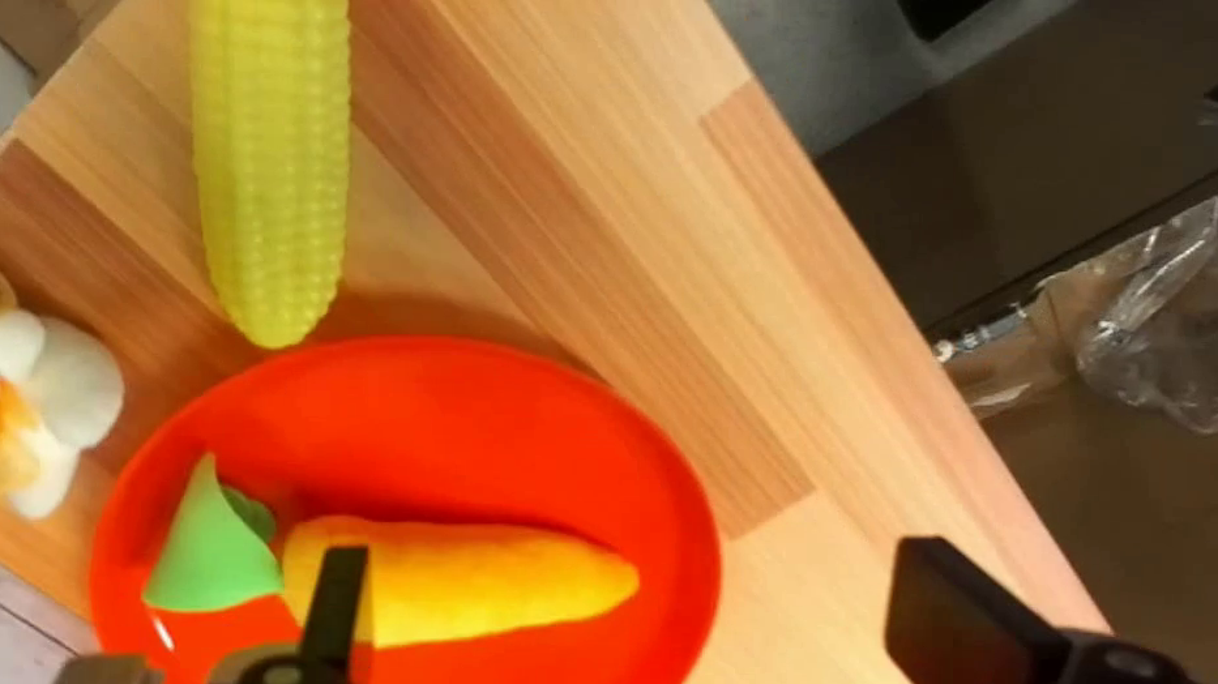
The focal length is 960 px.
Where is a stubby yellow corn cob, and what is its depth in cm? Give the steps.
Location: (272, 43)
Edge pixels: (196, 174), (349, 174)
Apparent size = 349 - 196 = 153 px
True size ≈ 3.2 cm
Depth = focal length × true size / apparent size = 960 × 3.2 / 153 = 20.1 cm
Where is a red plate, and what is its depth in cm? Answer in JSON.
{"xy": [423, 428], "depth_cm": 26.5}
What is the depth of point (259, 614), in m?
0.299
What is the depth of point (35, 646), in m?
0.290
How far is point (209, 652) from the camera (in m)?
0.306
